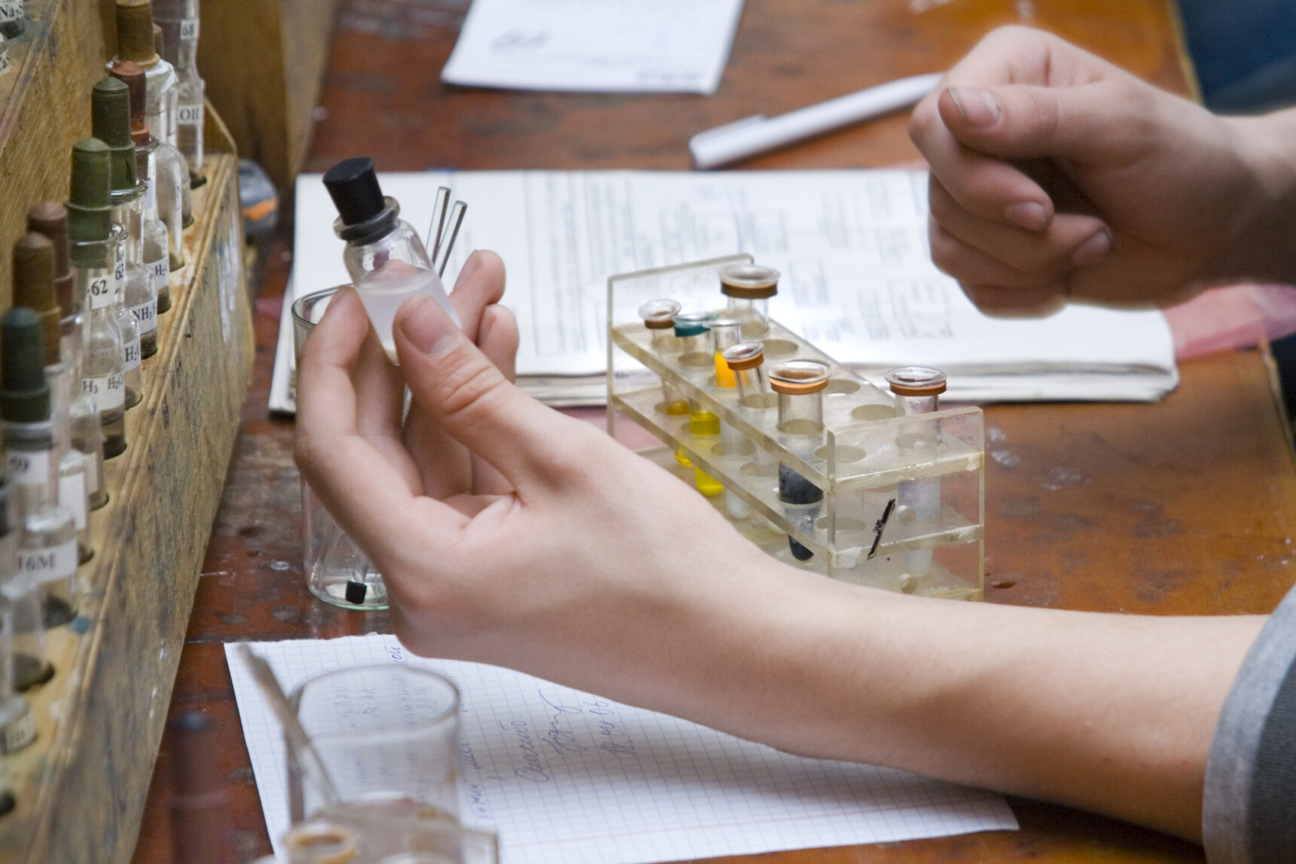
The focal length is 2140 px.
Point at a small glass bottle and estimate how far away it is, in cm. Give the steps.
Location: (55, 377)
Opposite edges: (29, 235), (86, 559)
Apparent span = √((86 − 29)² + (559 − 235)²) = 329 px
Actual span ≈ 8.4 cm
Depth = focal length × actual span ÷ apparent span = 2140 × 8.4 ÷ 329 = 54.6 cm
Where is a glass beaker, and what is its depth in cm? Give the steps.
Location: (320, 529)
Opposite edges: (300, 298), (343, 606)
Apparent span = √((343 − 300)² + (606 − 298)²) = 311 px
Actual span ≈ 10.0 cm
Depth = focal length × actual span ÷ apparent span = 2140 × 10.0 ÷ 311 = 68.8 cm
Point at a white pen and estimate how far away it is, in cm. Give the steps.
Location: (805, 122)
Opposite edges: (694, 153), (939, 78)
Apparent span = √((939 − 694)² + (153 − 78)²) = 256 px
Actual span ≈ 12.6 cm
Depth = focal length × actual span ÷ apparent span = 2140 × 12.6 ÷ 256 = 105.3 cm
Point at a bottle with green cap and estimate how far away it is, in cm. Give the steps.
Location: (129, 233)
Opposite edges: (111, 78), (138, 401)
Apparent span = √((138 − 111)² + (401 − 78)²) = 324 px
Actual span ≈ 9.5 cm
Depth = focal length × actual span ÷ apparent span = 2140 × 9.5 ÷ 324 = 62.7 cm
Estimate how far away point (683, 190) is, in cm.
96.5
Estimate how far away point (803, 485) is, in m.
0.653
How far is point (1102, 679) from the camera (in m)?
0.587
